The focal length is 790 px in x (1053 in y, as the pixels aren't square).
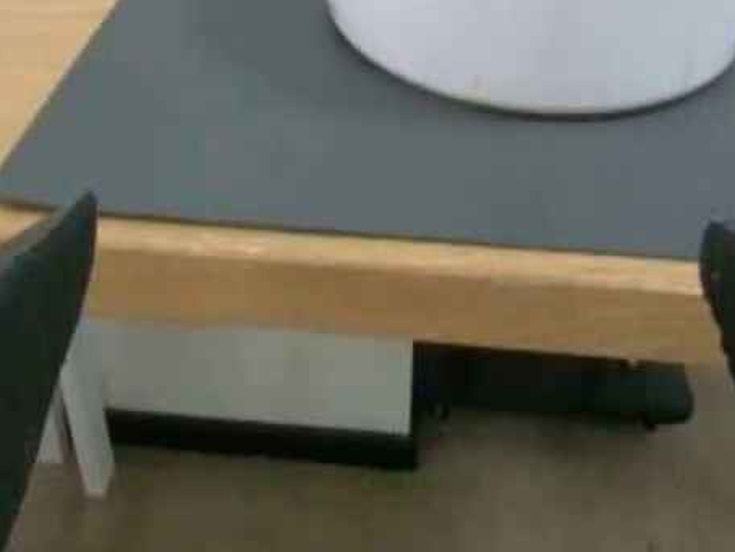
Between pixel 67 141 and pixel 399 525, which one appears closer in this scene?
pixel 67 141

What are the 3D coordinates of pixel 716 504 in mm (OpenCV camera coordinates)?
(513, 251, 1190)

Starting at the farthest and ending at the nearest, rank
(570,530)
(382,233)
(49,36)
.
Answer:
(570,530) → (49,36) → (382,233)

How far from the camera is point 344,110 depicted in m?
0.320

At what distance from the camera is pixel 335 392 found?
1.202 metres

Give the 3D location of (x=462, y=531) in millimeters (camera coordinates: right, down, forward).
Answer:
(135, 275, 1153)

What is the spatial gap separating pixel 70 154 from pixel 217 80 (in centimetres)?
6.9

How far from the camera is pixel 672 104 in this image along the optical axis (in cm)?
32.5

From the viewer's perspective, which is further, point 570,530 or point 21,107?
point 570,530

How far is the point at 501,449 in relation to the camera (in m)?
1.256

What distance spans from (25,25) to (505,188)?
0.813 ft

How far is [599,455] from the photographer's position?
1248mm

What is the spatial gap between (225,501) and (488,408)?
440 mm

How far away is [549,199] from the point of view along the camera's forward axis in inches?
11.00

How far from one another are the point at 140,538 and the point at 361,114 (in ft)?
3.142

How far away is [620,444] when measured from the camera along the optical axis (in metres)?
1.265

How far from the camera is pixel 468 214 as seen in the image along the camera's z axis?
0.274 meters

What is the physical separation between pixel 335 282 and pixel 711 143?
0.495ft

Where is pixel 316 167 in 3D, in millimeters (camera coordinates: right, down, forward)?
(-19, -30, 293)

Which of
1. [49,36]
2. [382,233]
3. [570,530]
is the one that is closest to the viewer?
[382,233]

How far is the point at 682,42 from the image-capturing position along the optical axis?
0.305m

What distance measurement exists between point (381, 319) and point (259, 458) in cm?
100.7

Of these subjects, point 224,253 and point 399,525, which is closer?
point 224,253
